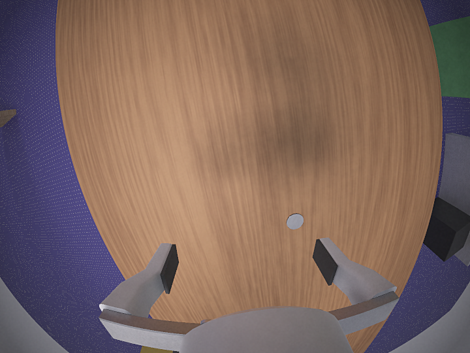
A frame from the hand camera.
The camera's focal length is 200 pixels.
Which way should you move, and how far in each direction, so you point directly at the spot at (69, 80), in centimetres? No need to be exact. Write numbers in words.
Left by twenty centimetres / up by fourteen centimetres.
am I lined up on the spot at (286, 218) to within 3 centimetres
No.
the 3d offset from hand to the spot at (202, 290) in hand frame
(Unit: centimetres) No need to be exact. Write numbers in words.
Left by five centimetres / down by fifteen centimetres / forward by eleven centimetres.
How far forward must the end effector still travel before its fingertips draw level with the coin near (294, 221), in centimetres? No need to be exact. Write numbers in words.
Ten centimetres.
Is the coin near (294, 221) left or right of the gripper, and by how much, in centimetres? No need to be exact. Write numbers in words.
Right by six centimetres.
